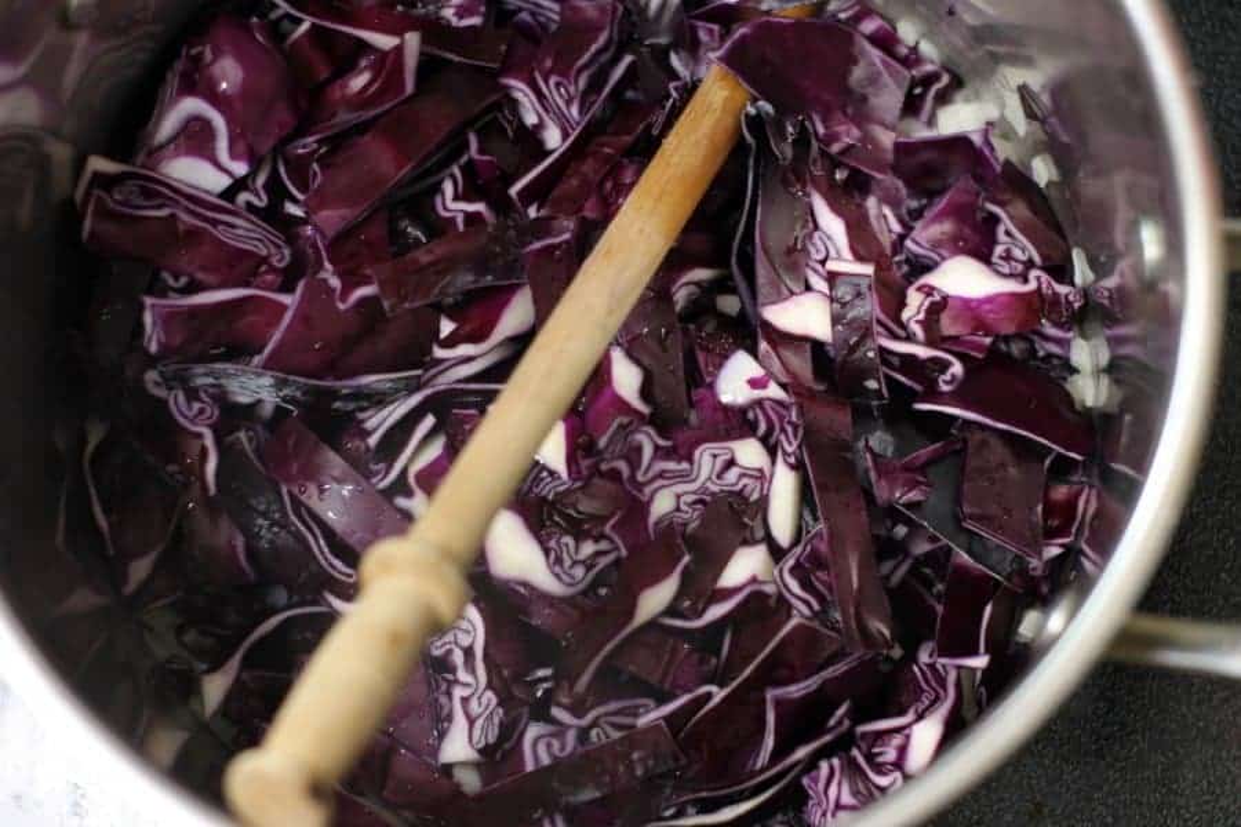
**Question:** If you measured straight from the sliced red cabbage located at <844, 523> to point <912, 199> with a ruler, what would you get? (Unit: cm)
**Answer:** 7.8

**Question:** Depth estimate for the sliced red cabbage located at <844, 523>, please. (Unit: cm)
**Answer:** 35.5

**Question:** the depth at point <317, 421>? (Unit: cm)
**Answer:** 37.3

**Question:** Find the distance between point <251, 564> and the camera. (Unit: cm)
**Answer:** 36.4

